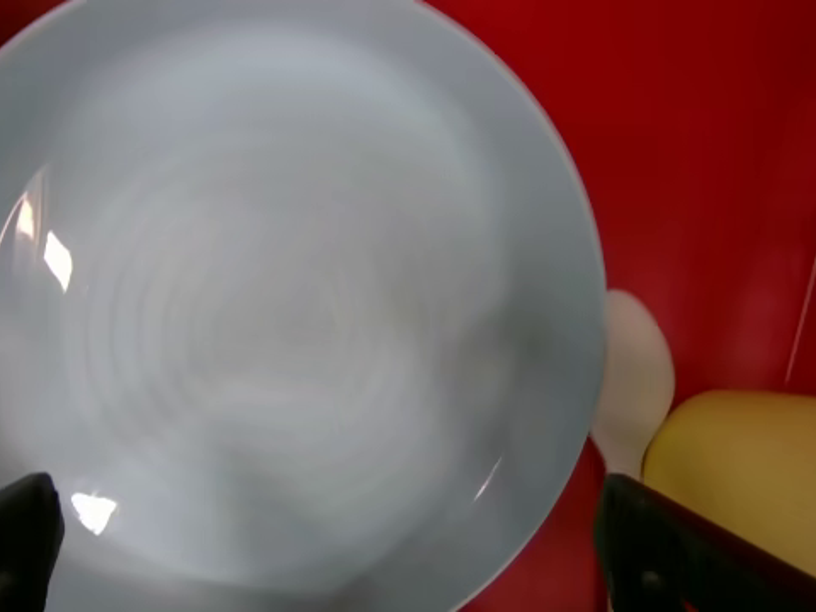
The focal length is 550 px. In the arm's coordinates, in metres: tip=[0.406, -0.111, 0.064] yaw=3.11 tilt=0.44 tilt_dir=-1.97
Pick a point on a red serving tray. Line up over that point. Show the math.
Red serving tray: pixel (702, 94)
Where the gripper would land: (290, 412)
Gap right in the picture ≈ 0.136 m
Gap up in the picture ≈ 0.100 m
Picture right, in the arm's axes = (cos(yaw), sin(yaw)) = (cos(3.11), sin(3.11)) = (-1.000, 0.032)
Picture up, in the arm's axes = (-sin(yaw), cos(yaw)) = (-0.032, -1.000)
Move = gap right * picture right + gap up * picture up = 0.136 * (-1.000, 0.032) + 0.100 * (-0.032, -1.000) = (-0.139, -0.096) m
Goal = tip + move = (0.406, -0.111) + (-0.139, -0.096) = (0.267, -0.207) m
Distance to move = sqrt((-0.139)^2 + (-0.096)^2) = 0.169 m
Lined up before moving (within 0.02 m)? 0.169 >= 0.02, so no
